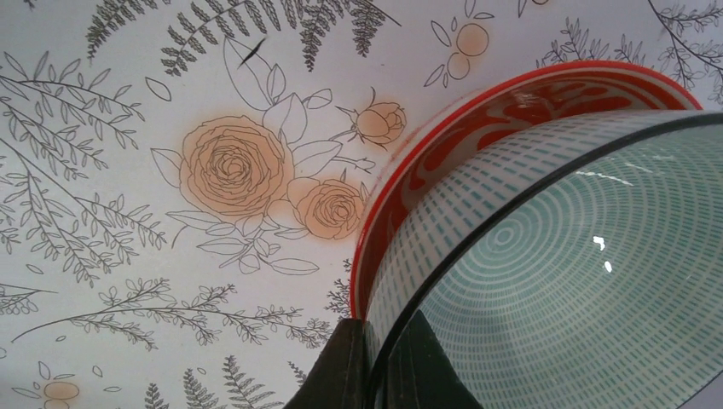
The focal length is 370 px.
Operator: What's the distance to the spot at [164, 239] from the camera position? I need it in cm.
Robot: Approx. 14.1 cm
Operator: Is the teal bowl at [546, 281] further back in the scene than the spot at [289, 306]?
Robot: No
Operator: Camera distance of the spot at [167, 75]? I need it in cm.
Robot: Approx. 11.8 cm
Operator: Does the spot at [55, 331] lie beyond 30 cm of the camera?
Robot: No
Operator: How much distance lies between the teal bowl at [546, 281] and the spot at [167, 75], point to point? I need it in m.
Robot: Approx. 0.145 m
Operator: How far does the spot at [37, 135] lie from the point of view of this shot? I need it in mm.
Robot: Approx. 117 mm
